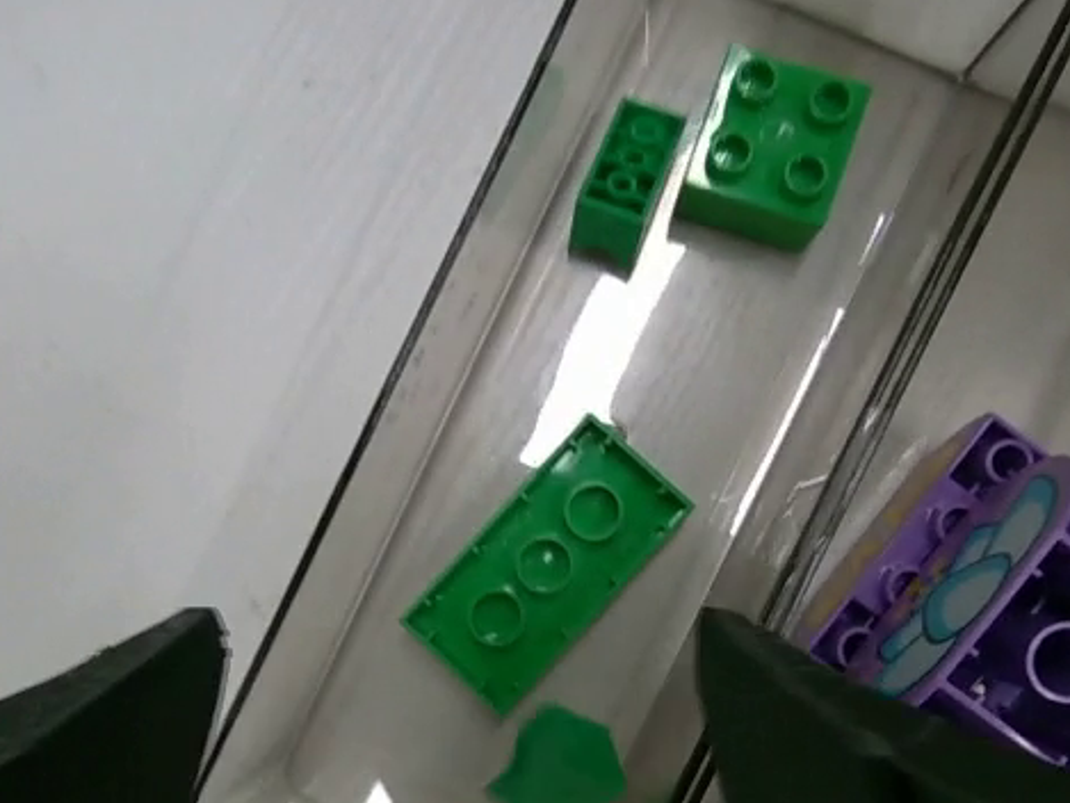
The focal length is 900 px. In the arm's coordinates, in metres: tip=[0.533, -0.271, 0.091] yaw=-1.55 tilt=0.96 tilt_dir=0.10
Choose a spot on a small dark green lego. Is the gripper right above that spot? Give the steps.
Small dark green lego: at (772, 151)
Spot straight below the gripper: (493, 617)
Gap right in the image ≈ 0.063 m
Gap up in the image ≈ 0.101 m
Image right, in the arm's axes = (cos(yaw), sin(yaw)) = (cos(-1.55), sin(-1.55)) = (0.021, -1.000)
Image up, in the arm's axes = (-sin(yaw), cos(yaw)) = (1.000, 0.021)
Move = gap right * image right + gap up * image up = 0.063 * (0.021, -1.000) + 0.101 * (1.000, 0.021) = (0.102, -0.061) m
Target = tip + move = (0.533, -0.271) + (0.102, -0.061) = (0.635, -0.332) m
Distance to move = sqrt(0.102^2 + (-0.061)^2) = 0.119 m
Lined up (within 0.02 m)? 0.119 >= 0.02, so no
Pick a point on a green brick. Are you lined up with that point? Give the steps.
Green brick: at (596, 512)
Spot straight below the gripper: (493, 617)
Gap right in the image ≈ 0.023 m
Gap up in the image ≈ 0.024 m
Image right, in the arm's axes = (cos(yaw), sin(yaw)) = (cos(-1.55), sin(-1.55)) = (0.021, -1.000)
Image up, in the arm's axes = (-sin(yaw), cos(yaw)) = (1.000, 0.021)
Move = gap right * image right + gap up * image up = 0.023 * (0.021, -1.000) + 0.024 * (1.000, 0.021) = (0.024, -0.022) m
Target = tip + move = (0.533, -0.271) + (0.024, -0.022) = (0.557, -0.293) m
Distance to move = sqrt(0.024^2 + (-0.022)^2) = 0.033 m
Lined up (within 0.02 m)? 0.033 >= 0.02, so no
